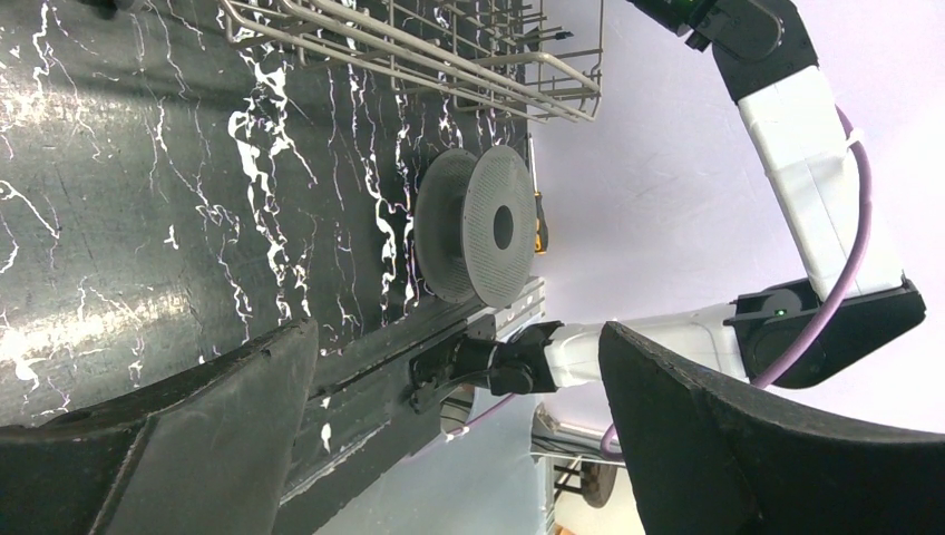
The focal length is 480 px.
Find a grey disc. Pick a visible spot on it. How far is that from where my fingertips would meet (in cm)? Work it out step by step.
Where the fingertips would meet: at (456, 329), depth ~ 14.9 cm
Grey disc: at (500, 216), depth ~ 60.3 cm
Ahead = object depth - fingertip depth = 60.3 - 14.9 = 45.4 cm
Right of the fingertips ~ 4.9 cm
Down from the fingertips ~ -8.7 cm
Straight-line distance = sqrt(ahead**2 + right**2 + down**2) = sqrt(45.4**2 + 4.9**2 + (-8.7)**2) = 46.5 cm
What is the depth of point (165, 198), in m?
0.316
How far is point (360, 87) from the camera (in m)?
0.463
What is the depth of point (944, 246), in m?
0.565
